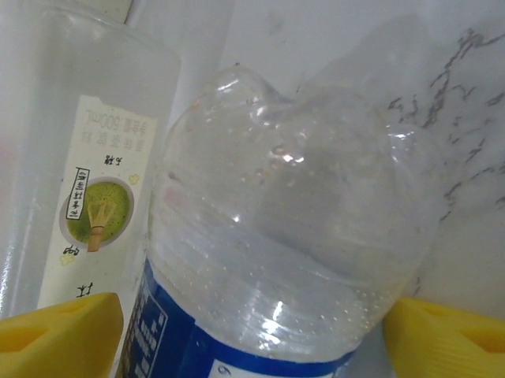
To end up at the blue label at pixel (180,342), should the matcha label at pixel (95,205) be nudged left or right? right
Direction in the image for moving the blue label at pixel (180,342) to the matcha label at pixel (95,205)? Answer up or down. up
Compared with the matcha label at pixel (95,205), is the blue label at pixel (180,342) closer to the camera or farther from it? closer
